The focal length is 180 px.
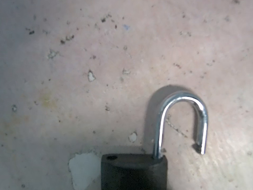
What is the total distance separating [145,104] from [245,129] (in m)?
0.051

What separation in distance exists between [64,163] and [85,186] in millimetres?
16

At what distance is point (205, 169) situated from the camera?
0.297 feet

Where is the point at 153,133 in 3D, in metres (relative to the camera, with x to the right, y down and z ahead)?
(0.014, 0.019, 0.091)

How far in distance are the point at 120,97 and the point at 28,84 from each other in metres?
0.048

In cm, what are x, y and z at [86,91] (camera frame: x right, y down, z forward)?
(-2.0, -0.1, 9.1)

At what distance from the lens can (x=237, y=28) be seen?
0.085 metres

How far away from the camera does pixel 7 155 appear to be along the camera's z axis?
0.316 feet

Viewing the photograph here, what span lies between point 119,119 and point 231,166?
0.062m

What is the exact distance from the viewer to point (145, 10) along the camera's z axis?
0.285ft

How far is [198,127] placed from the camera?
89 millimetres

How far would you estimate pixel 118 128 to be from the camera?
3.61 inches

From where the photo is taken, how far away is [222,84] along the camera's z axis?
0.087 m

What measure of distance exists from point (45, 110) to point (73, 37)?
0.125ft

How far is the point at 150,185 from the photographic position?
8.0cm

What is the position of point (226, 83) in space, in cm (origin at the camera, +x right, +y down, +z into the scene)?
(4.9, -0.5, 8.7)

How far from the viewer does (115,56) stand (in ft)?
0.293

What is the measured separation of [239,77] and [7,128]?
0.396 ft
